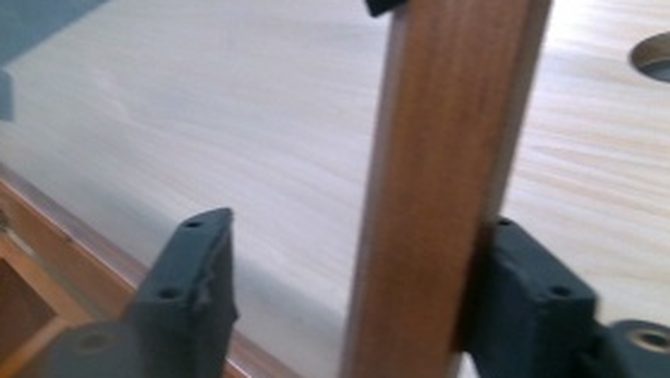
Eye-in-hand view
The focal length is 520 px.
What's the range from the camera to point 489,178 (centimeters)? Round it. Maybe 7 centimetres.
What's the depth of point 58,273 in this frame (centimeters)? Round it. Depth: 19 centimetres.
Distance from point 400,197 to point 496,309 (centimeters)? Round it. About 2 centimetres apart.
